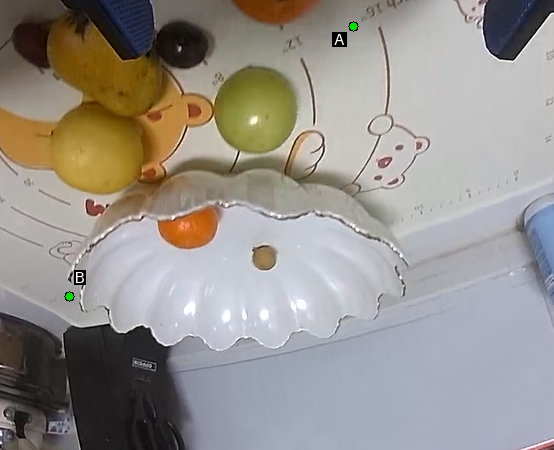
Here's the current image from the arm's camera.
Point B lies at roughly 51.9 cm from the camera.
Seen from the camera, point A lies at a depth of 21.9 cm.
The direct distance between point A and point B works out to 48.3 cm.
